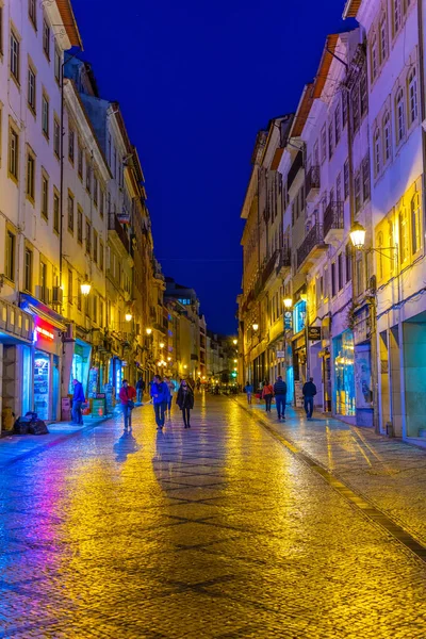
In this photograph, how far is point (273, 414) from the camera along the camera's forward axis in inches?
1367

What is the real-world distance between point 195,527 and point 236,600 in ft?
9.24

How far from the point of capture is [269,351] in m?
59.0

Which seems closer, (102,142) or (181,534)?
(181,534)

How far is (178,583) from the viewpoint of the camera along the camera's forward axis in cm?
604

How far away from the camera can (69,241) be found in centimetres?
3322

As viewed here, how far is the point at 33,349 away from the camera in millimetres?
25094

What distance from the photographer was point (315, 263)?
121 feet

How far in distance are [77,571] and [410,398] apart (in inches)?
576

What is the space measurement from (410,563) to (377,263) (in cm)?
1705

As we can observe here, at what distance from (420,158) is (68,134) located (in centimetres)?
1965

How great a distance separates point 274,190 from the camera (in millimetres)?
55438

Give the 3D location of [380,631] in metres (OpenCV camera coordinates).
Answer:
(1.06, 1.97, 4.89)

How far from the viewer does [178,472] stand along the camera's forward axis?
13.4m

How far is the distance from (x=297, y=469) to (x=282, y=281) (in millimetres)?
36742

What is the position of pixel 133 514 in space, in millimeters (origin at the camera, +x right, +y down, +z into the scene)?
(-931, 2294, 9094)

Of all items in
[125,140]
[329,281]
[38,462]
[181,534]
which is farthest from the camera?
[125,140]

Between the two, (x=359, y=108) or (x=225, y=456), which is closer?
(x=225, y=456)

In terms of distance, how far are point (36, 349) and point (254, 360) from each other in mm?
50008

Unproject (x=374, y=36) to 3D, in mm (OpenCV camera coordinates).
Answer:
(4869, -8533, 23375)

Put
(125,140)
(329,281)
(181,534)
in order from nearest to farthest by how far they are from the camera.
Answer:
1. (181,534)
2. (329,281)
3. (125,140)

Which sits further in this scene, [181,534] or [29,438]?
[29,438]

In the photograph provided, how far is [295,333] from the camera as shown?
44.0m
